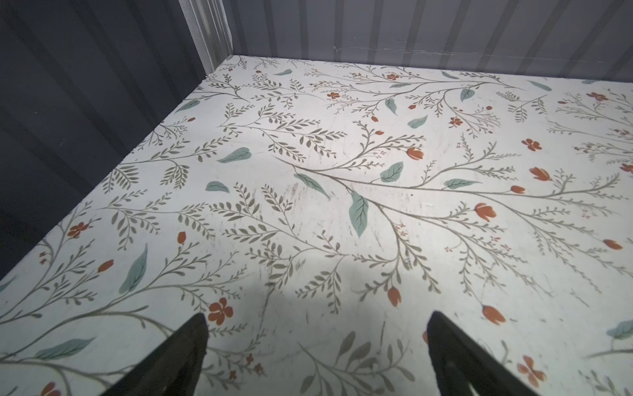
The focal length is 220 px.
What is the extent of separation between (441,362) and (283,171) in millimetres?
165

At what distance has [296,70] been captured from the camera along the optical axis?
0.323m

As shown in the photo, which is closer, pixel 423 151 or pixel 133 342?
pixel 133 342

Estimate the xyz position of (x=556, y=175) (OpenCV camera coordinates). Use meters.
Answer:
(0.209, -0.019, 0.193)

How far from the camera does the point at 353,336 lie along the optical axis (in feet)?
0.415

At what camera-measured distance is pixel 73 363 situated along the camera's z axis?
0.122 m

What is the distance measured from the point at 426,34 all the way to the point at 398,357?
391 mm

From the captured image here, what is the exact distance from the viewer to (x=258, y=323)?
131 mm

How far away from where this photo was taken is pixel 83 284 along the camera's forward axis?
0.147 meters

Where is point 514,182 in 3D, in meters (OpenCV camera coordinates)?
(0.169, -0.012, 0.190)

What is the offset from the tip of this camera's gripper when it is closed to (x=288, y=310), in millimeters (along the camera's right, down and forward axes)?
(-16, 13, 41)

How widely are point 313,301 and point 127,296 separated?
119 millimetres

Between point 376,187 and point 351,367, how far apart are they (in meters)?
0.122

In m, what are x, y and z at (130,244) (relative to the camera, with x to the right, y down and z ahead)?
(-0.138, 0.032, 0.164)

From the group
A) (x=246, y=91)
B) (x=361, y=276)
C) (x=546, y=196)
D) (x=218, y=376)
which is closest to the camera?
(x=218, y=376)

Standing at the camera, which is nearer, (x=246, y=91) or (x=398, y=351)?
(x=398, y=351)

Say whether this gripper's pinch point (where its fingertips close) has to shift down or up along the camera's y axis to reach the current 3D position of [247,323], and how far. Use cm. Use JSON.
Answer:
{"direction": "down", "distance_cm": 1.8}

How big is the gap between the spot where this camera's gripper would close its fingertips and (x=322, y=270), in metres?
0.055

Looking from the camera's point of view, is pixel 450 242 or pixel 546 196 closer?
pixel 450 242

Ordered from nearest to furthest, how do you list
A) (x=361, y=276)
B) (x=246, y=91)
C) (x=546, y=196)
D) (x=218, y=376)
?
(x=218, y=376)
(x=361, y=276)
(x=546, y=196)
(x=246, y=91)

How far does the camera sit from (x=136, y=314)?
0.136 metres

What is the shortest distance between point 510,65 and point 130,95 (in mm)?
529

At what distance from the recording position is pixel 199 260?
0.508ft

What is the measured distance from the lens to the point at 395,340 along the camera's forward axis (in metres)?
0.124

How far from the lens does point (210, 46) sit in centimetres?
37.7

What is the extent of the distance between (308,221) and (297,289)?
4.8 centimetres

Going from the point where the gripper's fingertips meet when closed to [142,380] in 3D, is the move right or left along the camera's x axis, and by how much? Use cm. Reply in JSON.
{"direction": "left", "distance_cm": 4.8}
